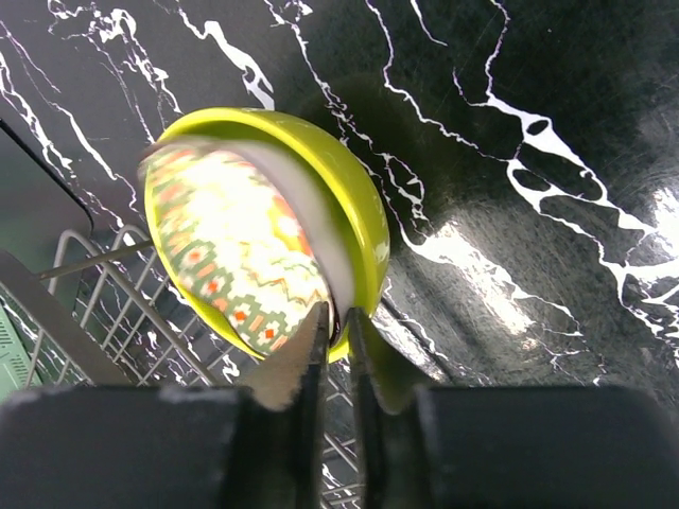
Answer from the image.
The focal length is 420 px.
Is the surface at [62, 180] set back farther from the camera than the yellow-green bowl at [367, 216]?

Yes.

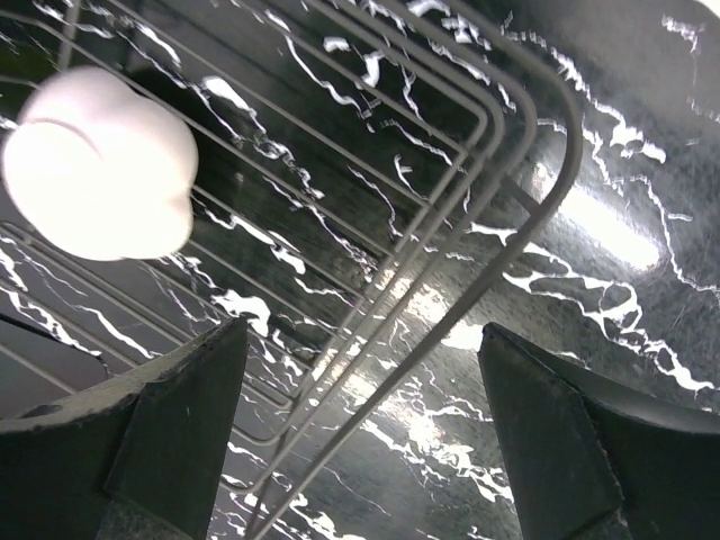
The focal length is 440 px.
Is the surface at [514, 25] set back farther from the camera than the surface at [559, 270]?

No.

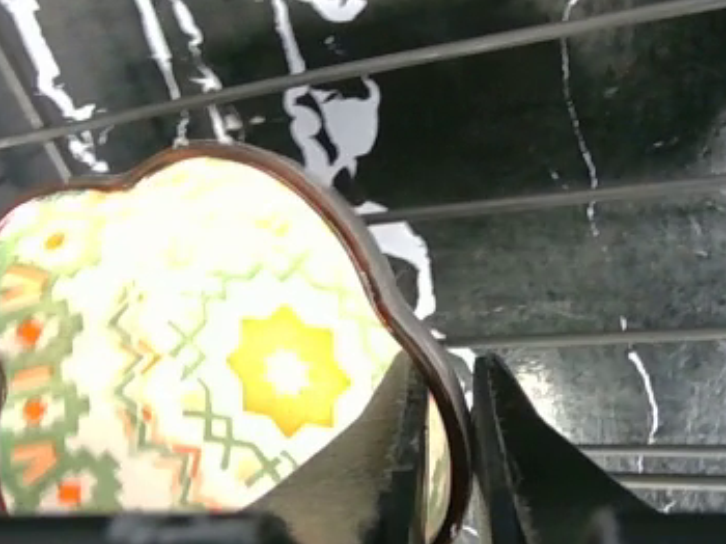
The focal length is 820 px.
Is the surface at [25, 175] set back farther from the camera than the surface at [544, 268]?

Yes.

